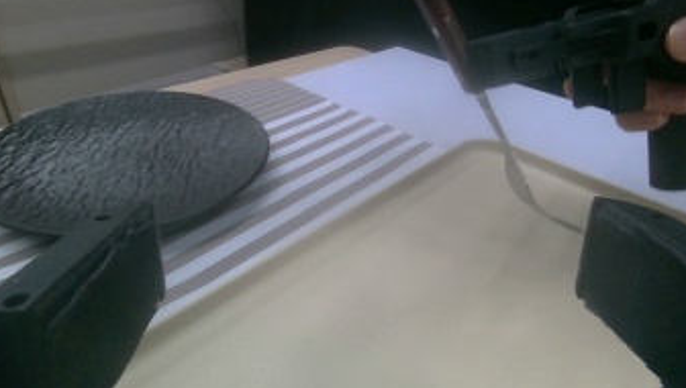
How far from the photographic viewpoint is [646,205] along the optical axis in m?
0.346

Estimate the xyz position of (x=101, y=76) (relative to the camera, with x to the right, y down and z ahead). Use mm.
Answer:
(-811, -394, 1441)

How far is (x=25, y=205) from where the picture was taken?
27.5 centimetres

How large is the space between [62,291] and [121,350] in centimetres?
1.9

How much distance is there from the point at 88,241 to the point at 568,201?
0.359 metres

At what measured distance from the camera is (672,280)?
72 millimetres

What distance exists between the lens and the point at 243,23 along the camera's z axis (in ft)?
5.701

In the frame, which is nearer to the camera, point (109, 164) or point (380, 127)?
point (109, 164)

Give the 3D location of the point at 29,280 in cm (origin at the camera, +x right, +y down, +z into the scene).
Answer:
(-4.3, 1.2, 5.9)

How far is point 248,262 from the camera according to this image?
0.272m

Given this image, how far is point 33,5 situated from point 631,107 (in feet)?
4.981

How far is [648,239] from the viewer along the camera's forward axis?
0.250 feet

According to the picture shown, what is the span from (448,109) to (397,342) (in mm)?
324

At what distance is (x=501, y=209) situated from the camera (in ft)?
1.113

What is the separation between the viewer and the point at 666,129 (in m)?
0.249

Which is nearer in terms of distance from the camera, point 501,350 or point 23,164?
point 501,350

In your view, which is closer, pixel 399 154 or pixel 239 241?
pixel 239 241
